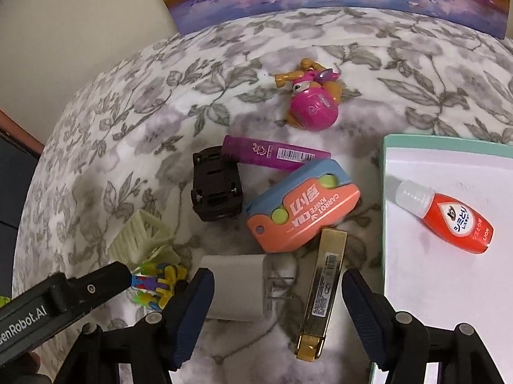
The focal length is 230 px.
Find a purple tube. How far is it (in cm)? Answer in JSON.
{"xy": [273, 151], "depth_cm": 16.0}
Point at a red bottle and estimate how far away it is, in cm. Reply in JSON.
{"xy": [452, 220], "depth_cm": 11.2}
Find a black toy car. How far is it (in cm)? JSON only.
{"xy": [216, 188], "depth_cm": 14.8}
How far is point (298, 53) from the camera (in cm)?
19.7
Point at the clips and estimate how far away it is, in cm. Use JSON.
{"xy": [159, 285], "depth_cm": 13.3}
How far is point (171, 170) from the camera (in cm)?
20.5
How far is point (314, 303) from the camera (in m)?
0.122
